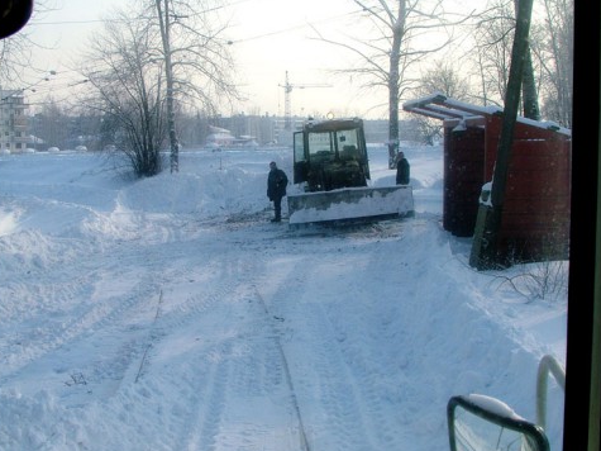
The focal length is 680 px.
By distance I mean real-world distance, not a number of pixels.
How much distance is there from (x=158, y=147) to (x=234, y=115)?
6068 mm

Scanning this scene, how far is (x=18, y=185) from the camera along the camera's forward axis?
37.1m

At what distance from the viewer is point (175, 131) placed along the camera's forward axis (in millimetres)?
32220

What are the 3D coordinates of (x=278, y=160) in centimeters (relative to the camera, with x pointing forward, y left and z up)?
(3518, 112, 338)

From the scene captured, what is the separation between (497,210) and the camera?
34.2 feet

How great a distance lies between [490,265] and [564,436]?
8612 millimetres

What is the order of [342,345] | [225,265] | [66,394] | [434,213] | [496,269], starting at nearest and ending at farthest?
[66,394] → [342,345] → [496,269] → [225,265] → [434,213]

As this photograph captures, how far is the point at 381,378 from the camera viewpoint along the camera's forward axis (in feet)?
21.8

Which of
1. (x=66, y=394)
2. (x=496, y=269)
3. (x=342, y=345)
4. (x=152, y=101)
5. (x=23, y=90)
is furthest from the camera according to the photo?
(x=152, y=101)

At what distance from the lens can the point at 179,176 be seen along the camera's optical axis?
30.8 meters

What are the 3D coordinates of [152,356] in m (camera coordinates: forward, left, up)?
(7.34, 1.60, -1.42)

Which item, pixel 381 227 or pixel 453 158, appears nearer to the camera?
pixel 453 158

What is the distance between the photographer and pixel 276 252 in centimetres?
1464

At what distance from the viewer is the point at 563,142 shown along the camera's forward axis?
798cm

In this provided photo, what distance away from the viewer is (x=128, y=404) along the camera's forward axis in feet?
19.3

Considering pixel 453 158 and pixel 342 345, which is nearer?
pixel 342 345

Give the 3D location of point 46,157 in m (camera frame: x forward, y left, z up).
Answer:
(43.79, 16.51, 4.40)

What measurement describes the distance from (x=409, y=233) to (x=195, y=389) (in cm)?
978

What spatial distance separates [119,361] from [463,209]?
350 inches

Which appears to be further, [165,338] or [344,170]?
[344,170]

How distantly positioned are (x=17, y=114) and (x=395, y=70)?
1462 cm

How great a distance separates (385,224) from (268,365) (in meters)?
11.4

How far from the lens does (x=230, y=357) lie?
23.7 feet
